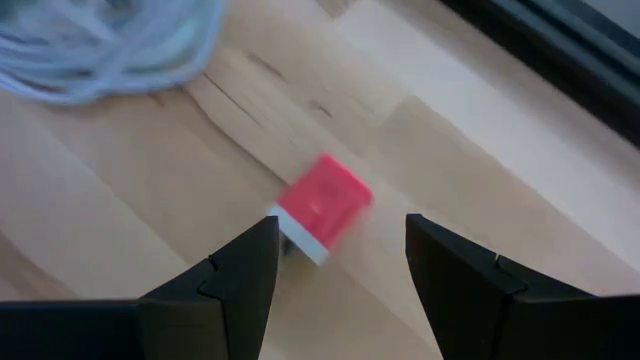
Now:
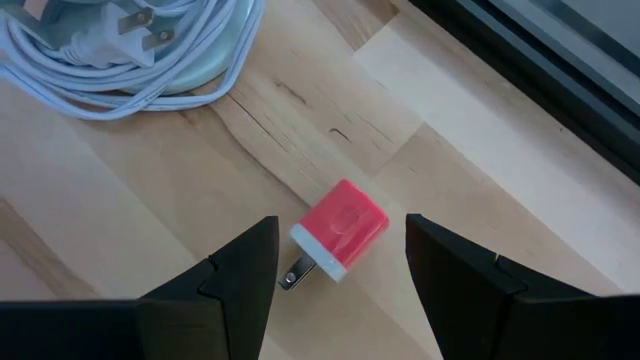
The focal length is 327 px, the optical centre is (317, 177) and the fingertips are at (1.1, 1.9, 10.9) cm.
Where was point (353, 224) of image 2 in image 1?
[336, 205]
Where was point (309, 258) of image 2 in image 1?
[289, 241]
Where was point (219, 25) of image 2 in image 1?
out of view
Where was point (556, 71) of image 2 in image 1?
[562, 40]
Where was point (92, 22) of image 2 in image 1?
out of view
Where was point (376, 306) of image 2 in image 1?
[363, 289]
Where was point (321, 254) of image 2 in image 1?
[302, 237]
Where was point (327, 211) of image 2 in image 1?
[308, 190]
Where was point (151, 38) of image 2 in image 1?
[107, 7]
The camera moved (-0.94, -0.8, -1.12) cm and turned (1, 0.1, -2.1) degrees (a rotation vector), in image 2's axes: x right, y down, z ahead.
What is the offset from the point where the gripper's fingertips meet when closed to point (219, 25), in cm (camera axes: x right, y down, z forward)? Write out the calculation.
Same point in image 1: out of view, so can't triangulate
Estimated depth ≈ 14.9 cm
Right of the camera = (x − centre x) × depth ÷ focal length = (219 − 317) × 14.9 ÷ 327 = -4.5 cm
Down from the camera = (y − centre y) × depth ÷ focal length = (25 − 177) × 14.9 ÷ 327 = -6.9 cm
From the fingertips = (right, down, depth) − fingertips = (-4.5, -6.9, 14.9) − (1.1, 1.9, 10.9) = (-5.6, -8.8, 4.0) cm
Between the fingers? no
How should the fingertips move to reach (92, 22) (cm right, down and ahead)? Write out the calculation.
Same point in image 1: out of view, so can't triangulate
Estimated depth ≈ 13.2 cm
Right of the camera = (x − centre x) × depth ÷ focal length = (92 − 317) × 13.2 ÷ 327 = -9.1 cm
Down from the camera = (y − centre y) × depth ÷ focal length = (22 − 177) × 13.2 ÷ 327 = -6.3 cm
From the fingertips = (right, down, depth) − fingertips = (-9.1, -6.3, 13.2) − (1.1, 1.9, 10.9) = (-10.2, -8.2, 2.3) cm
Between the fingers? no
